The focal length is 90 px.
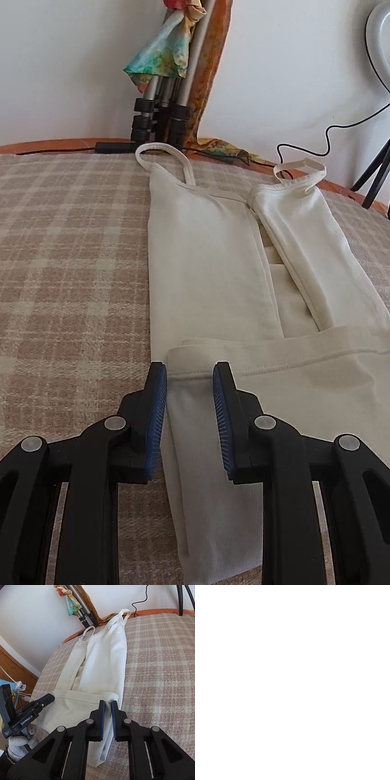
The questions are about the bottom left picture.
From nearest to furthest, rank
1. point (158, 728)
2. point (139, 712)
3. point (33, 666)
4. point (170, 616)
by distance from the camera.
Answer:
point (158, 728) < point (139, 712) < point (170, 616) < point (33, 666)

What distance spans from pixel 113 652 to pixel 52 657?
0.41 metres

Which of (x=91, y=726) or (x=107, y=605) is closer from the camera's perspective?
(x=91, y=726)

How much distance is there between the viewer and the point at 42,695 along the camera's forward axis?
0.29 meters

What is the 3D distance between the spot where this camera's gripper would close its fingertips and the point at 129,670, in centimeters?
7.0

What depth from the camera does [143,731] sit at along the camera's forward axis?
6.6cm

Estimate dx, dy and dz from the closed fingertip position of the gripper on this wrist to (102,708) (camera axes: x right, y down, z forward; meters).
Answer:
(-0.008, -0.003, -0.027)

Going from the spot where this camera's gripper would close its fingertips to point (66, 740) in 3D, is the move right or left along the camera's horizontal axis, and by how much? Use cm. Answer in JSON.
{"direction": "left", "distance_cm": 4.1}

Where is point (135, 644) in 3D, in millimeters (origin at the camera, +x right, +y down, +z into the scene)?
(80, -82, 175)

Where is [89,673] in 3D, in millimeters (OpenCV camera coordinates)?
(-15, -18, 182)

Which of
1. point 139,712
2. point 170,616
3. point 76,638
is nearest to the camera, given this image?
point 139,712

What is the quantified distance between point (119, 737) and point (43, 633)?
777 mm

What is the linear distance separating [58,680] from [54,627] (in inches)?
17.99

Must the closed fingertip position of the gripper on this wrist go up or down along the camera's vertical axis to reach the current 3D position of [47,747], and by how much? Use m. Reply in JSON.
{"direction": "down", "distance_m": 0.018}

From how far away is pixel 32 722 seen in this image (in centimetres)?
25.6

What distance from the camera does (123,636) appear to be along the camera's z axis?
6.96 inches

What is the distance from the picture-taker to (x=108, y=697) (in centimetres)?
12.5

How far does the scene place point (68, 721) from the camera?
0.15 metres

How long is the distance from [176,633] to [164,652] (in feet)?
0.25

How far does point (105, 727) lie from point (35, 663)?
147.0 cm

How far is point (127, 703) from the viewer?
124 millimetres

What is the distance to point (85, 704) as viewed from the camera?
15.1 cm

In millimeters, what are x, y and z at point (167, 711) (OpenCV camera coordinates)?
(86, 38, 87)

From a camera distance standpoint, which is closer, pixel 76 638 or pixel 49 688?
pixel 49 688

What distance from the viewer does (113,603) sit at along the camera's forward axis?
0.913ft

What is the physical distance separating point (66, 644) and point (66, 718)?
1.295 ft

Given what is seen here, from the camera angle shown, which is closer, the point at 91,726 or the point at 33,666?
the point at 91,726
